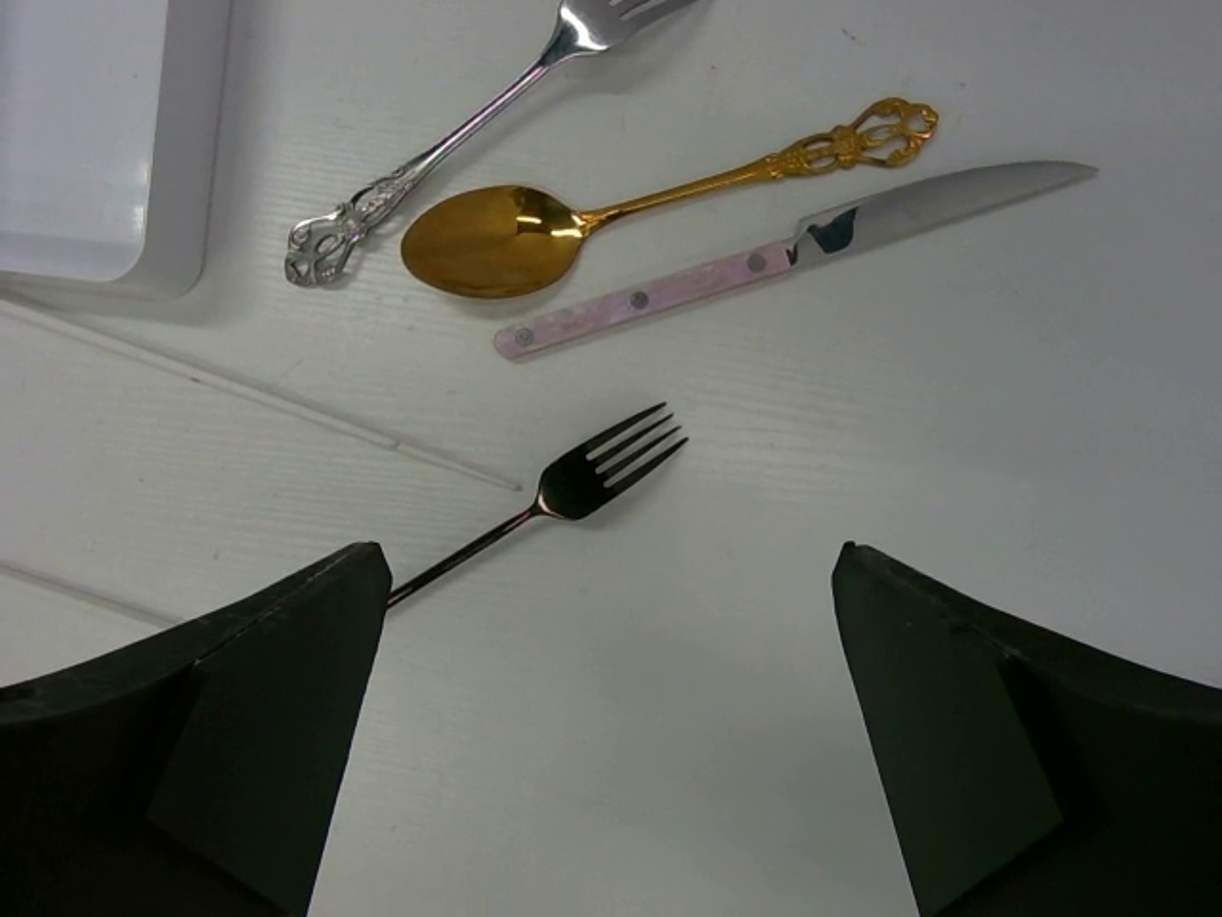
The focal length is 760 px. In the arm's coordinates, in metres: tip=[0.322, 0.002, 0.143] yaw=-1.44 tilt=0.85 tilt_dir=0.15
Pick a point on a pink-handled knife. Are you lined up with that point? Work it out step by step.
Pink-handled knife: pixel (913, 209)
Spot straight below the gripper: (621, 508)
Error right in the picture ≈ 0.113 m
Error up in the picture ≈ 0.113 m
Picture right, in the arm's axes = (cos(yaw), sin(yaw)) = (cos(-1.44), sin(-1.44)) = (0.130, -0.991)
Picture up, in the arm's axes = (-sin(yaw), cos(yaw)) = (0.991, 0.130)
Move = error right · picture right + error up · picture up = 0.113 · (0.130, -0.991) + 0.113 · (0.991, 0.130) = (0.127, -0.097) m
New position = tip + move = (0.322, 0.002) + (0.127, -0.097) = (0.449, -0.095) m
Length of the move = √(0.127² + (-0.097)²) = 0.160 m
Lined up (within 0.02 m)? 0.160 ≥ 0.02, so no
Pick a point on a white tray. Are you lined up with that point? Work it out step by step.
White tray: pixel (107, 85)
Spot straight below the gripper: (621, 508)
Error right in the picture ≈ -0.202 m
Error up in the picture ≈ 0.169 m
Picture right, in the arm's axes = (cos(yaw), sin(yaw)) = (cos(-1.44), sin(-1.44)) = (0.130, -0.991)
Picture up, in the arm's axes = (-sin(yaw), cos(yaw)) = (0.991, 0.130)
Move = error right · picture right + error up · picture up = -0.202 · (0.130, -0.991) + 0.169 · (0.991, 0.130) = (0.141, 0.222) m
New position = tip + move = (0.322, 0.002) + (0.141, 0.222) = (0.463, 0.224) m
Length of the move = √(0.141² + 0.222²) = 0.263 m
Lined up (within 0.02 m)? 0.263 ≥ 0.02, so no
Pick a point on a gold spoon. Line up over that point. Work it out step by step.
Gold spoon: pixel (506, 239)
Spot straight below the gripper: (621, 508)
Error right in the picture ≈ -0.040 m
Error up in the picture ≈ 0.098 m
Picture right, in the arm's axes = (cos(yaw), sin(yaw)) = (cos(-1.44), sin(-1.44)) = (0.130, -0.991)
Picture up, in the arm's axes = (-sin(yaw), cos(yaw)) = (0.991, 0.130)
Move = error right · picture right + error up · picture up = -0.040 · (0.130, -0.991) + 0.098 · (0.991, 0.130) = (0.092, 0.052) m
New position = tip + move = (0.322, 0.002) + (0.092, 0.052) = (0.414, 0.054) m
Length of the move = √(0.092² + 0.052²) = 0.106 m
Lined up before the move (within 0.02 m)? 0.106 ≥ 0.02, so no
